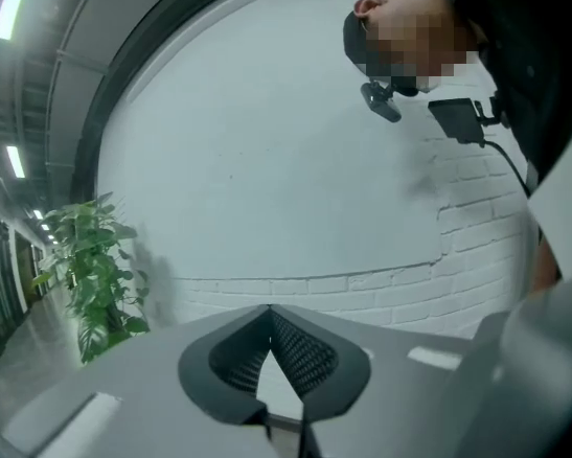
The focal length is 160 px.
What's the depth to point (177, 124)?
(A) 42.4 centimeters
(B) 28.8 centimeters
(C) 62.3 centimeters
C

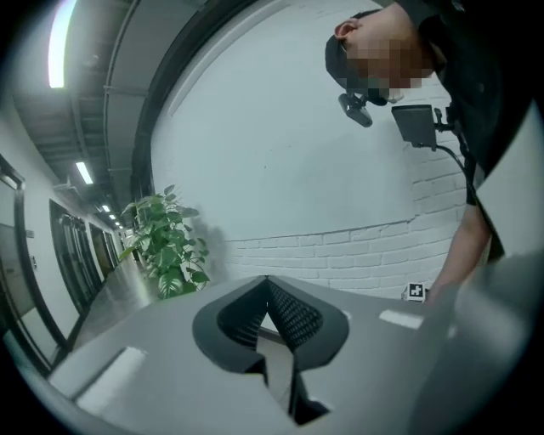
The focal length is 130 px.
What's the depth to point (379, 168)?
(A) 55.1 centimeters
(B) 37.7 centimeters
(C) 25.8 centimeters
B

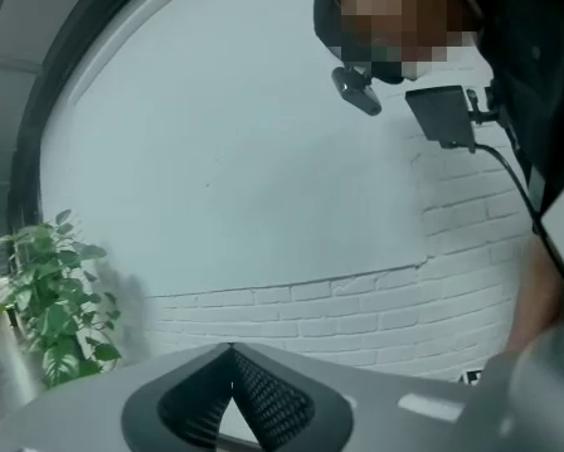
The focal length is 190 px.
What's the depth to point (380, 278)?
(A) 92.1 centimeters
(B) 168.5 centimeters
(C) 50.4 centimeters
C

